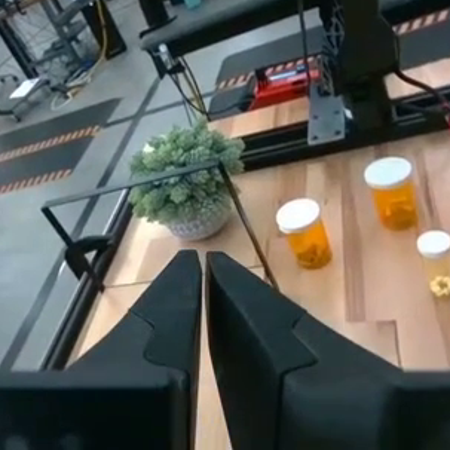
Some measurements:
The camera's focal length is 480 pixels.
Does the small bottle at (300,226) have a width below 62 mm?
yes
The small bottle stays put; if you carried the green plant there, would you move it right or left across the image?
right
